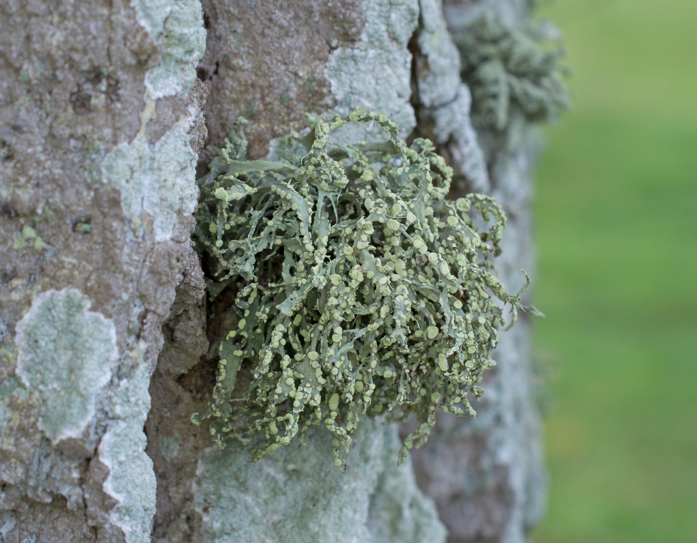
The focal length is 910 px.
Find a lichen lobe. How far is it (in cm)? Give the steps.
Pixel: (65, 360)
Endpoints: (63, 290), (67, 436)
Span in pixels = √((67 - 63)² + (436 - 290)²) = 146 px
True span ≈ 2.4 cm
Depth = focal length · true span / span in pixels = 910 · 2.4 / 146 = 15.0 cm
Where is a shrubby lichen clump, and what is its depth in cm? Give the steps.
Pixel: (346, 286)
Endpoints: (343, 119), (343, 462)
Span in pixels = 462 - 119 = 343 px
True span ≈ 6.2 cm
Depth = focal length · true span / span in pixels = 910 · 6.2 / 343 = 16.4 cm
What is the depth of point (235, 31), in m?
0.180
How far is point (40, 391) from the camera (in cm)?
15.0
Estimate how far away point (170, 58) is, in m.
0.152
